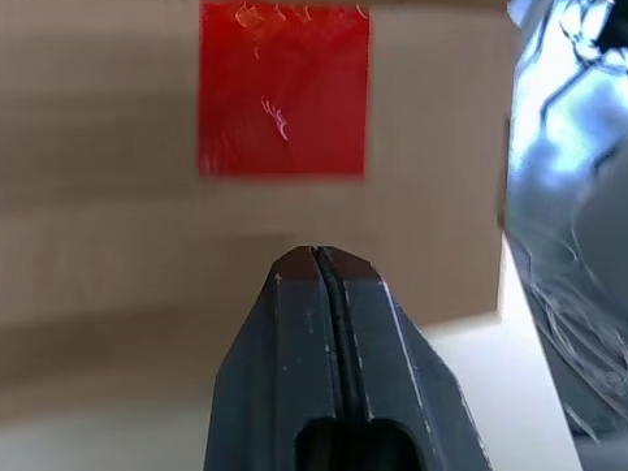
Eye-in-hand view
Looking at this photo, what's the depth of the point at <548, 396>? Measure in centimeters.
20 cm
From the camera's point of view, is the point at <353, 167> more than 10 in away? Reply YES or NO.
NO
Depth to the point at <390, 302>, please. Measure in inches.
3 in
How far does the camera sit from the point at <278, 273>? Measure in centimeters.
8 cm
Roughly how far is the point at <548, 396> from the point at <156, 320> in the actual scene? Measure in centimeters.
16 cm
